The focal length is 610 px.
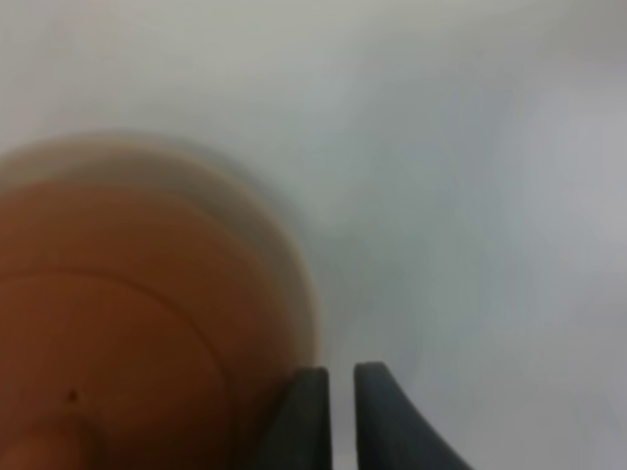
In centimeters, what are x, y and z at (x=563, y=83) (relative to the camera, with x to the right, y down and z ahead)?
(7.4, -4.5, 18.2)

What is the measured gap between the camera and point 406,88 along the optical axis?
174 mm

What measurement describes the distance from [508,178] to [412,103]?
3.6 centimetres

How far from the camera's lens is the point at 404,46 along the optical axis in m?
0.173

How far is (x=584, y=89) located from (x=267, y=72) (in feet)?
0.309

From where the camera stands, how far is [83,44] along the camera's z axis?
0.161 metres

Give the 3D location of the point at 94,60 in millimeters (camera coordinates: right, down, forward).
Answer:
(-57, -45, 161)

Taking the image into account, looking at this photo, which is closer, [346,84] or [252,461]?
[252,461]

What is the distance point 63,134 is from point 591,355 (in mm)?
164

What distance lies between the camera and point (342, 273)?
0.172 m

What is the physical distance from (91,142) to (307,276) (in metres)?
0.068

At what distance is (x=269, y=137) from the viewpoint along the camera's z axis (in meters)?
0.170

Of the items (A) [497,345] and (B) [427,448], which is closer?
(B) [427,448]

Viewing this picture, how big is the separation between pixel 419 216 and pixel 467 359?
1.75 inches

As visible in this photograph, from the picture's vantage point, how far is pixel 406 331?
17.6 cm

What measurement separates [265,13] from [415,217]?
7.0 centimetres

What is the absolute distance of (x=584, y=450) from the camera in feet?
0.616

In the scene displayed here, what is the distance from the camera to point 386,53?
17.2 centimetres

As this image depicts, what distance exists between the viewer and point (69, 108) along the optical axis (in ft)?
0.527

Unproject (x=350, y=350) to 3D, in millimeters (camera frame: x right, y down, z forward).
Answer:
(10, 33, 174)

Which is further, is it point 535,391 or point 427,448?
point 535,391
